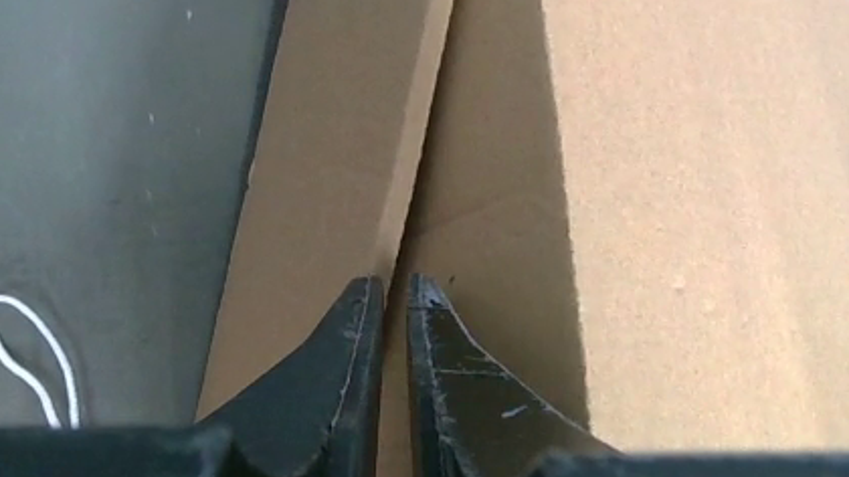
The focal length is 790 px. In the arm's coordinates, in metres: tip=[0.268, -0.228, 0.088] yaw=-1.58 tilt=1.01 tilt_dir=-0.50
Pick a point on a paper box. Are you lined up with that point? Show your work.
Paper box: at (680, 172)
Where the gripper would land if lowered vertically: (227, 260)
Gap right in the image ≈ 0.061 m
Gap up in the image ≈ 0.023 m
Image right, in the arm's axes = (cos(yaw), sin(yaw)) = (cos(-1.58), sin(-1.58)) = (-0.009, -1.000)
Image up, in the arm's axes = (-sin(yaw), cos(yaw)) = (1.000, -0.009)
Move = gap right × image right + gap up × image up = 0.061 × (-0.009, -1.000) + 0.023 × (1.000, -0.009) = (0.022, -0.061) m
New position = tip + move = (0.268, -0.228) + (0.022, -0.061) = (0.290, -0.289) m
Length of the move = √(0.022² + (-0.061)²) = 0.065 m
Lined up (within 0.02 m)? 0.065 ≥ 0.02, so no
